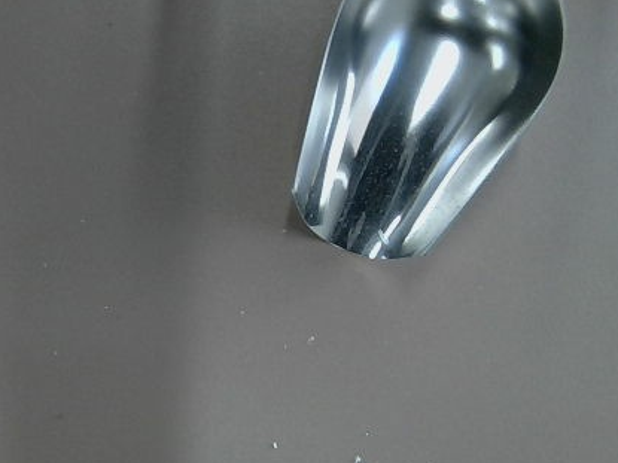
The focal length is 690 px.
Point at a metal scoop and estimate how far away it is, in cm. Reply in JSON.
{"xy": [429, 93], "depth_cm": 31.0}
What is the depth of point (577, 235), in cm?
33.0
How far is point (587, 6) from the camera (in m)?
0.328
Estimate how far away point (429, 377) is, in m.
0.332
